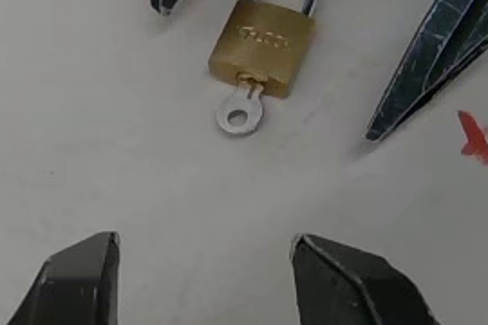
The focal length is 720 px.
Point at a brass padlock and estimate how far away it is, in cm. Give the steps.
Position in the image: (264, 40)
Edge pixels: (225, 31), (299, 68)
Size in the image = sqrt((299 - 225)**2 + (68 - 31)**2) = 83 px
Physical size ~ 2.3 cm
Depth = focal length * physical size / size in the image = 720 * 2.3 / 83 = 20.0 cm
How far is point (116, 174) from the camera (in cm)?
18.7
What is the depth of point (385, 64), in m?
0.189
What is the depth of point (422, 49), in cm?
15.8
